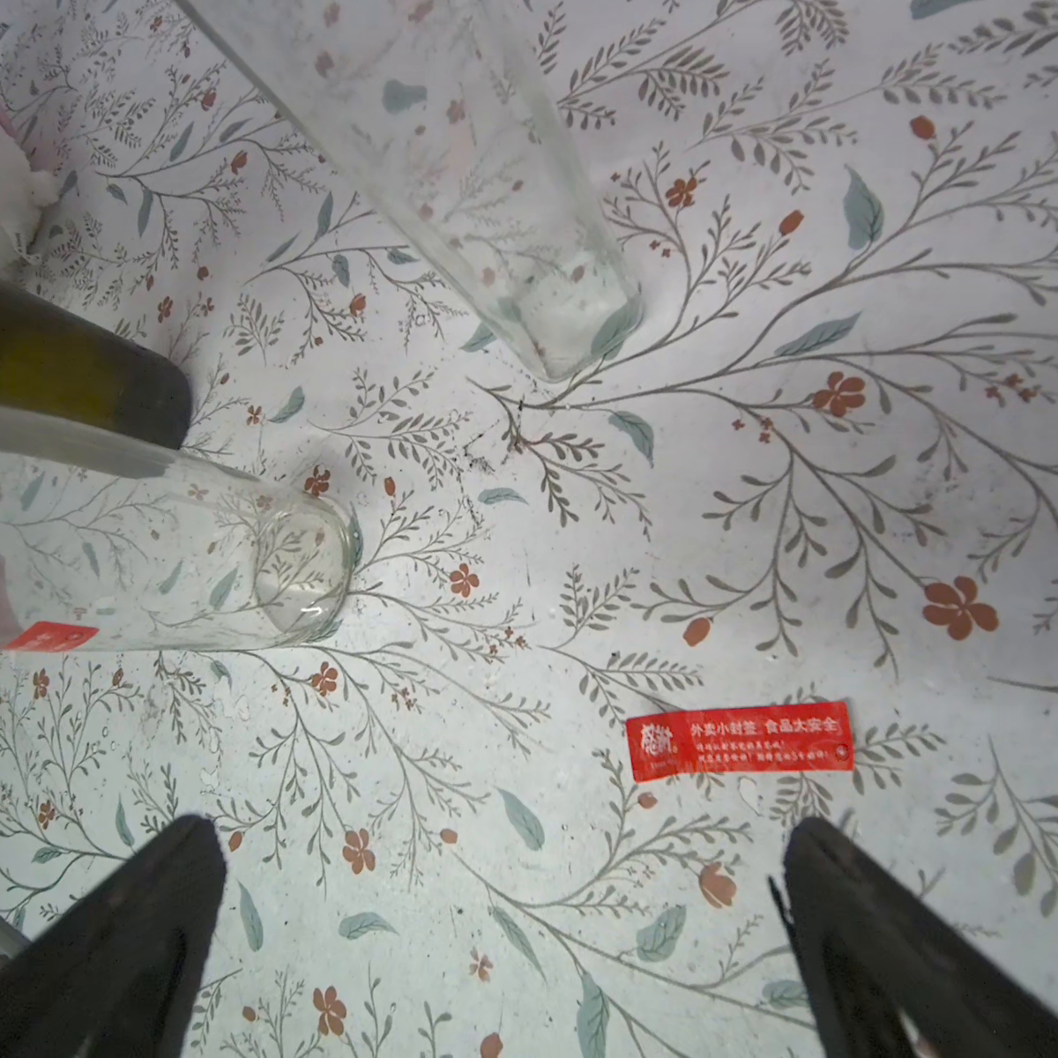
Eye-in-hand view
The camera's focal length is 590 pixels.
Input: Longest side of the red label — how long, in cm? Reply in plain English.
Output: It measures roughly 7.4 cm.
